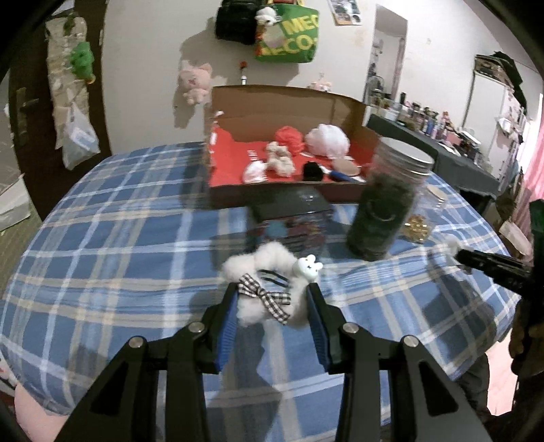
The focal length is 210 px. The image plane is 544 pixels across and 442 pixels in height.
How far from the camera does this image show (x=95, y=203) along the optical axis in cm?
25.1

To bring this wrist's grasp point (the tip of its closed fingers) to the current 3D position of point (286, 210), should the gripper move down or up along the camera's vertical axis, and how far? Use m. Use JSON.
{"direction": "up", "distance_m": 0.054}

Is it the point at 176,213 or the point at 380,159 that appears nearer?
the point at 380,159

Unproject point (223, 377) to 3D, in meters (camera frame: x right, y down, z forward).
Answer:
(-0.035, 0.101, 0.121)

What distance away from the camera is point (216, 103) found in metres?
0.36

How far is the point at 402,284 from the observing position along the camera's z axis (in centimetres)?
19.4

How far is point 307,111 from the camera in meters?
0.42

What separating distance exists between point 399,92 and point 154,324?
180.6 centimetres

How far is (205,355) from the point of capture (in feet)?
0.22

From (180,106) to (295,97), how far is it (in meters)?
1.00

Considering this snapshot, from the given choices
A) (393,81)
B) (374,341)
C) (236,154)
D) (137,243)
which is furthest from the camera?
(393,81)

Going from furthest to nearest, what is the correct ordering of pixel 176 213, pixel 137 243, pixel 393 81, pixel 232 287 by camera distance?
1. pixel 393 81
2. pixel 176 213
3. pixel 137 243
4. pixel 232 287

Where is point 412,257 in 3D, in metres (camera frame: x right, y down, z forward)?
(0.180, 0.027, 0.223)

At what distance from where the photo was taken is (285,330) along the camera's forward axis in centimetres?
15.3

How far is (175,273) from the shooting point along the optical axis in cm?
18.1

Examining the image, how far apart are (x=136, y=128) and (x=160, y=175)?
1165 millimetres

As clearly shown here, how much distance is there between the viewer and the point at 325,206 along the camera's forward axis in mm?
170

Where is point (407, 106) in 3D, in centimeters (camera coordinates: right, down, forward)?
(97.2, -93.2, 104.4)

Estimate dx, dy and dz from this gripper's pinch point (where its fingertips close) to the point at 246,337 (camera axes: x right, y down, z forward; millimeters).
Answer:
(-20, 43, 16)

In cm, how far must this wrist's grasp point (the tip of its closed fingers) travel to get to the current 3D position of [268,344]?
5.0

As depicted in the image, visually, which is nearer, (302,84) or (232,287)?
(232,287)

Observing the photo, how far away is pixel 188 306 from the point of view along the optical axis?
6.26 inches

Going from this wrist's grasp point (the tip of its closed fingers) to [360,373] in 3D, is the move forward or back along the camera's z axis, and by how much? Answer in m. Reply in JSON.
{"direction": "back", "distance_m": 0.079}

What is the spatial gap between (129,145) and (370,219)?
1.53 m

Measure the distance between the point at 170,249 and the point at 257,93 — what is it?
369mm

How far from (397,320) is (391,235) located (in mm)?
86

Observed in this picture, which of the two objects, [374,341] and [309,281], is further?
[309,281]
